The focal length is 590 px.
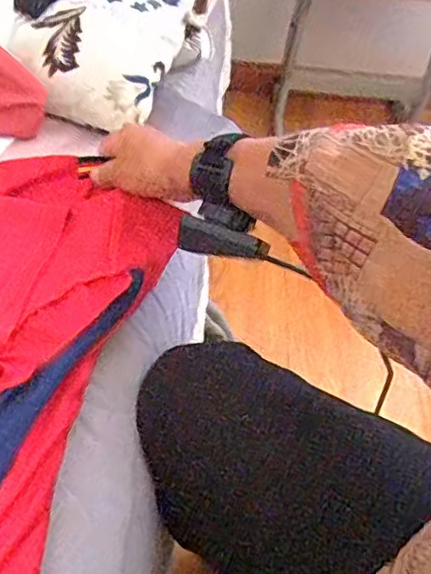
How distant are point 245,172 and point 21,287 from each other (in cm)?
19.5

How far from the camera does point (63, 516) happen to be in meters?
0.364

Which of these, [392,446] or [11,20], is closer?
[392,446]

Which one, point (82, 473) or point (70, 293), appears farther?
point (70, 293)

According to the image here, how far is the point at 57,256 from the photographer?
472mm

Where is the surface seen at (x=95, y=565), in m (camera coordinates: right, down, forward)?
(-0.075, 0.173, 0.363)

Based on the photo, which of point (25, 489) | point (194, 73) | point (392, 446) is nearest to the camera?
point (25, 489)

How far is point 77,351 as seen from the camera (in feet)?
1.363

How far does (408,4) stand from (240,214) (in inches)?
37.72

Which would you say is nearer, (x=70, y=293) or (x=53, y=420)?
(x=53, y=420)

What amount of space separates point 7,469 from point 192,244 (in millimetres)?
222

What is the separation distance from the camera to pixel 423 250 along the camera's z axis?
29.2 centimetres

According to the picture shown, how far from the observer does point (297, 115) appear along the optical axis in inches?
54.05

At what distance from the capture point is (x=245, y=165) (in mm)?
420

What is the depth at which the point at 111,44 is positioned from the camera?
0.622 m

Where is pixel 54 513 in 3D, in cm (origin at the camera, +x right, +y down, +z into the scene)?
(-10.2, 14.2, 36.2)

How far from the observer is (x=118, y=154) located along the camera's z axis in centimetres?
50.0

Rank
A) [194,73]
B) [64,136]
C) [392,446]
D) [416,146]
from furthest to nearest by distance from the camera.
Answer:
[194,73], [64,136], [392,446], [416,146]

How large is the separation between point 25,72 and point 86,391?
1.166 feet

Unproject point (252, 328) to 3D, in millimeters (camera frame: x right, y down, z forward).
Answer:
(59, 69, 999)

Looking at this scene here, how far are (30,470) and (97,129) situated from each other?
37.8 centimetres

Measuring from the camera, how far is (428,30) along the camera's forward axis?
1.325 m

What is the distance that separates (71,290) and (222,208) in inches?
5.27
